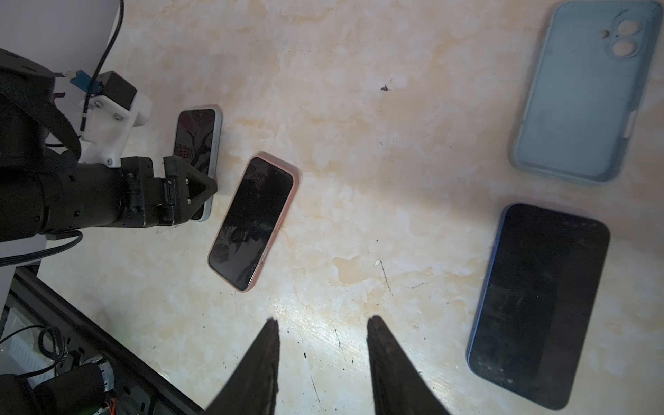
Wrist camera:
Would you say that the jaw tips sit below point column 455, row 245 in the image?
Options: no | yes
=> yes
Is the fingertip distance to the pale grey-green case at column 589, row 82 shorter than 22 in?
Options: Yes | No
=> Yes
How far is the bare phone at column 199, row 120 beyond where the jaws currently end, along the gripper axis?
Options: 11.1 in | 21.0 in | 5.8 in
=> 11.1 in
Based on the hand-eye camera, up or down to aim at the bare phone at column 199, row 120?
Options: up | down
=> up
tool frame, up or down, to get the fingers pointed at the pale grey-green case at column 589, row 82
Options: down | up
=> up
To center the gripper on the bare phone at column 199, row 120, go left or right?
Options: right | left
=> left
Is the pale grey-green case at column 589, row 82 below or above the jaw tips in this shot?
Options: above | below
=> above
